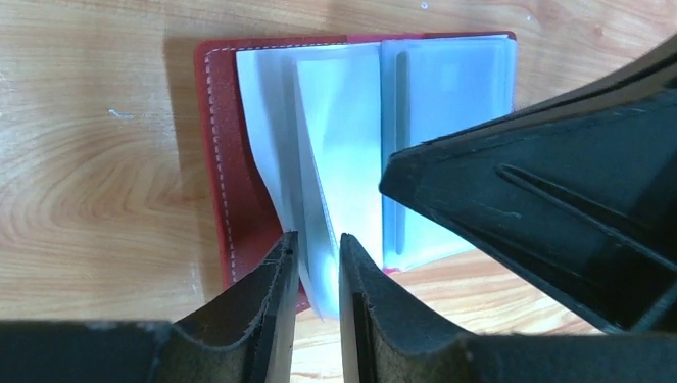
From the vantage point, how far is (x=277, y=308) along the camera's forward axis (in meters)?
0.085

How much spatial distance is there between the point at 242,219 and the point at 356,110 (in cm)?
5.8

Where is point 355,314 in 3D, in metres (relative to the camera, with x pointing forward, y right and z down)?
(0.085, 0.003, 0.023)

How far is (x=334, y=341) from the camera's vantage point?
200mm

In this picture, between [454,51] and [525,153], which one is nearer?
[525,153]

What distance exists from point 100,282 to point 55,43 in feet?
0.240

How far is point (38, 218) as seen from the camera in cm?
12.5

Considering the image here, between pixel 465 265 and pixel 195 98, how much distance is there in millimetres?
164

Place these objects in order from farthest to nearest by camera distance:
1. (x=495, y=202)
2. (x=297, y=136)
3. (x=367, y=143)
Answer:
(x=367, y=143) → (x=297, y=136) → (x=495, y=202)

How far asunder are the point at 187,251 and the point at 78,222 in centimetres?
3.6

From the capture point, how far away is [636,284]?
119 millimetres

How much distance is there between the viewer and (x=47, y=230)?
0.416ft

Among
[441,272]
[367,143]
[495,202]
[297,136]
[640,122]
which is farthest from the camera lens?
[441,272]

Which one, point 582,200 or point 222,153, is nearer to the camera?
point 582,200

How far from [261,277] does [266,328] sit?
0.028 metres

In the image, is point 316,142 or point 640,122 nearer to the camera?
point 640,122

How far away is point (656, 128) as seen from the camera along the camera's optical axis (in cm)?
10.8

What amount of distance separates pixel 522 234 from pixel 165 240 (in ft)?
0.372

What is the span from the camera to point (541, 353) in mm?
33

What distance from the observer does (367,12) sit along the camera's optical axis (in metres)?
0.169

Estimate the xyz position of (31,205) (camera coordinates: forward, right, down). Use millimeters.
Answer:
(123, -89, 4)

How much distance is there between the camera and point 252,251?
159mm

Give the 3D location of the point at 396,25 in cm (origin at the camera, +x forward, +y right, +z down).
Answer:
(17.8, 2.3, -6.7)
